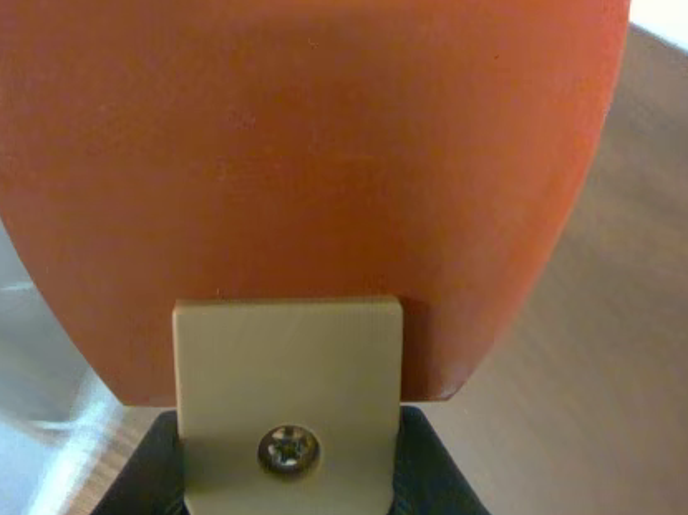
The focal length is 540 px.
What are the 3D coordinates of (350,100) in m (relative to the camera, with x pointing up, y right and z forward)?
(0.021, 0.001, 0.073)

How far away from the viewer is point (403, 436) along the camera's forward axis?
0.263 ft

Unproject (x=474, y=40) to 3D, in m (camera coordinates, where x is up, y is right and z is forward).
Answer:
(0.029, 0.017, 0.073)

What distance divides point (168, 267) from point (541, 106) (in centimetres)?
5.7

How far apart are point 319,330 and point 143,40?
47mm

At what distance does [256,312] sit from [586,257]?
1.111 feet

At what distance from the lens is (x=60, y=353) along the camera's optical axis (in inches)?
12.58

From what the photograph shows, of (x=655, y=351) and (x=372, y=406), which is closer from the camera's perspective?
(x=372, y=406)

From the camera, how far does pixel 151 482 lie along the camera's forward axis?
0.064 meters

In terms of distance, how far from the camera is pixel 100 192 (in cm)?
7.3

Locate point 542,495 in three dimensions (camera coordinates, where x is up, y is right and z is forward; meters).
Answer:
(-0.151, 0.124, 0.362)

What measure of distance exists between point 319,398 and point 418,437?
0.015 meters

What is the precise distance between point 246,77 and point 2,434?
34.6 centimetres

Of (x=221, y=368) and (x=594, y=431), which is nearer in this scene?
(x=221, y=368)

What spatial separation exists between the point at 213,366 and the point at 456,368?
0.038 metres

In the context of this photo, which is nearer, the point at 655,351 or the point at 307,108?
the point at 307,108

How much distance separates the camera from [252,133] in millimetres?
73

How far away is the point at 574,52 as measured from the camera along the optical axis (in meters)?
0.075

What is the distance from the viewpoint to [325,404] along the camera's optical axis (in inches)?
3.14

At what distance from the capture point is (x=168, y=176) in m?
0.073

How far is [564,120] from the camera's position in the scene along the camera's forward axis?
78 mm
